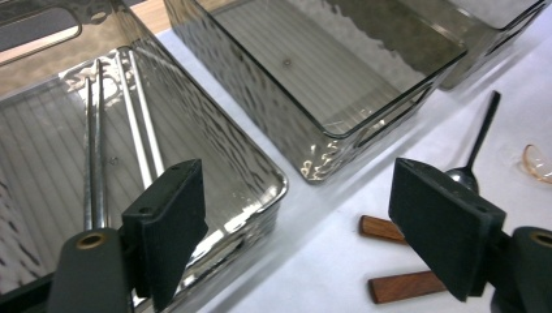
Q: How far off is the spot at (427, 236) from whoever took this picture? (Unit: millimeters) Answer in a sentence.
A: I'd estimate 83 mm.
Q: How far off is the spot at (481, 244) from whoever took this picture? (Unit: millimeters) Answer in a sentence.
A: I'd estimate 66 mm.
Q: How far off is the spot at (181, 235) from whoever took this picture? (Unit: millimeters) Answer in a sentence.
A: I'd estimate 81 mm.
